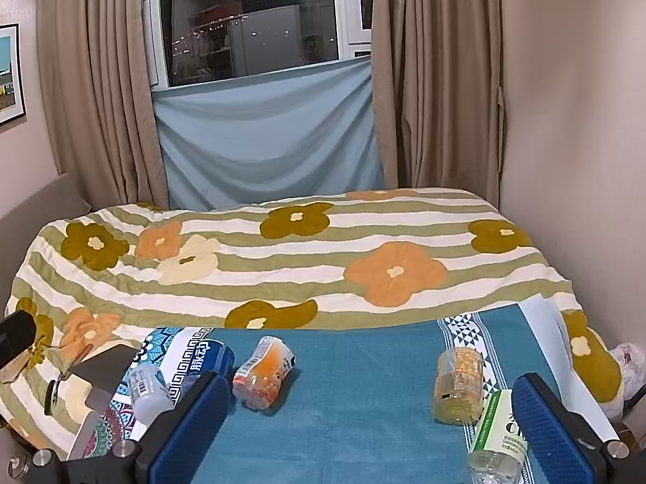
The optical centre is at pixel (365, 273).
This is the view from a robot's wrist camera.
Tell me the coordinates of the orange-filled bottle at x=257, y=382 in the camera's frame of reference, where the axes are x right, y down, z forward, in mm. (-131, 122, 379)
